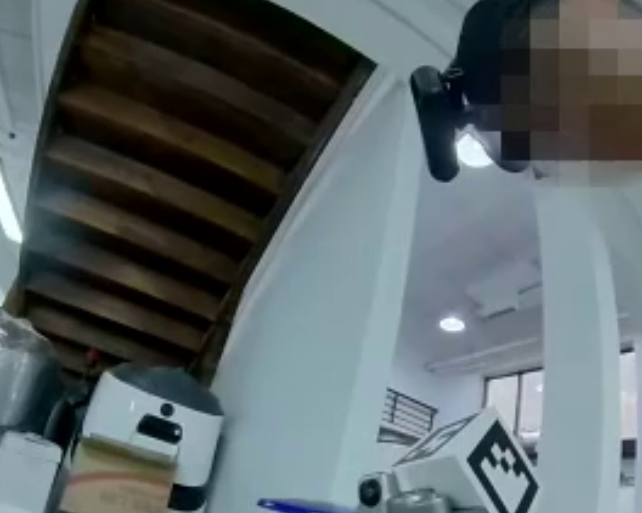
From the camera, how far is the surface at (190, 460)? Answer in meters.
about 1.151 meters

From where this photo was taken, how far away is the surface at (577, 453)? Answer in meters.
about 1.006 meters

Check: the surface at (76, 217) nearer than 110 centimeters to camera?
no

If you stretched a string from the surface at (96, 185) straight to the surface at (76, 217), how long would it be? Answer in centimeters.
about 19.6 centimeters

